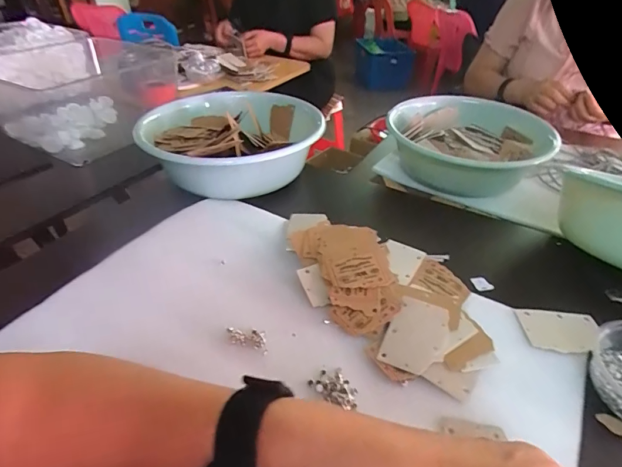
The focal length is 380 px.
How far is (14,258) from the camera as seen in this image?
0.596 metres

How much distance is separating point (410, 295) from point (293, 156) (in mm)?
270

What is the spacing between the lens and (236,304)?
1.410 feet

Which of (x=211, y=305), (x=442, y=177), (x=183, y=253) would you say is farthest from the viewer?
(x=442, y=177)

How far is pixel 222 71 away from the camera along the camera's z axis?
4.079ft

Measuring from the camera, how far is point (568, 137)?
1030 millimetres

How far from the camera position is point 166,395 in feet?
0.658

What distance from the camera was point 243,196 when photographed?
2.012 ft

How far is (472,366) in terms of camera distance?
37.0cm

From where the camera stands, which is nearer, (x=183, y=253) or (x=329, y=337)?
(x=329, y=337)

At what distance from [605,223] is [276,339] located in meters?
0.446

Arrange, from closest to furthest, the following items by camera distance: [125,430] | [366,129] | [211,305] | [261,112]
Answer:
[125,430], [211,305], [261,112], [366,129]

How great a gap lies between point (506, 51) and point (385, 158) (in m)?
0.692

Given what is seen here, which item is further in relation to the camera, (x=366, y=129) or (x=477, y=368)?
(x=366, y=129)

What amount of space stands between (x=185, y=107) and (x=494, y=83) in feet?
3.269

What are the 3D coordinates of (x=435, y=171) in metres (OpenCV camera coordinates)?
(0.230, -0.115, 0.710)

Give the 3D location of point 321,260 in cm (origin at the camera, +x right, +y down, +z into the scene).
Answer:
(1.3, 3.3, 46.2)

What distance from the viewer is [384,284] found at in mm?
433

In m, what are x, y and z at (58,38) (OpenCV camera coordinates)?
(-0.675, -0.521, 1.023)

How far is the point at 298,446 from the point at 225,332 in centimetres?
25.9

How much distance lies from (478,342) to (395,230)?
30.0 cm

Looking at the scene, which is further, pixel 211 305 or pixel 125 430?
pixel 211 305

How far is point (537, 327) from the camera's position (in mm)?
421
